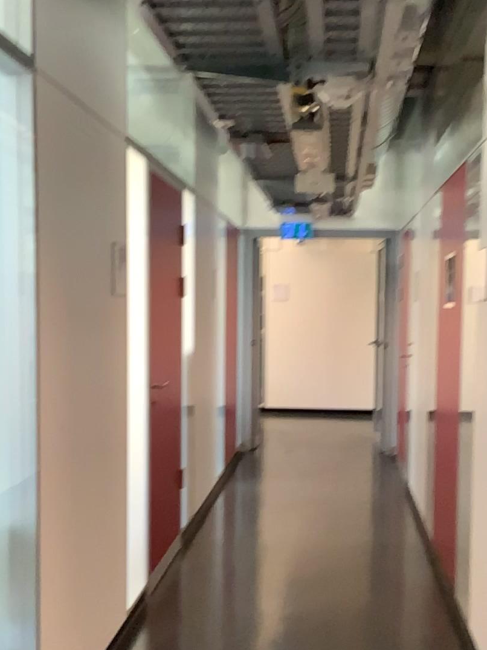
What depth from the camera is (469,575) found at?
409cm

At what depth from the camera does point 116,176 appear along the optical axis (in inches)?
157

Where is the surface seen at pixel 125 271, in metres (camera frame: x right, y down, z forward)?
(-0.50, -0.22, 4.13)

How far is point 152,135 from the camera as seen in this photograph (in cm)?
489

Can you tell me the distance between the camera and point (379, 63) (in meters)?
3.32

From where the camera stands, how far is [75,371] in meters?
3.45

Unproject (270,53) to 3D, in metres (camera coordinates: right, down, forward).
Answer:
(0.09, -0.91, 3.33)

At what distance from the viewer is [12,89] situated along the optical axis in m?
2.76

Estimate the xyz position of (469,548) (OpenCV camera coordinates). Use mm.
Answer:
(1010, 994, 4229)

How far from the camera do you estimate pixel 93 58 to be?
3630 mm

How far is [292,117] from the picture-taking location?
15.0 feet

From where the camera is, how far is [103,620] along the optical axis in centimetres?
387
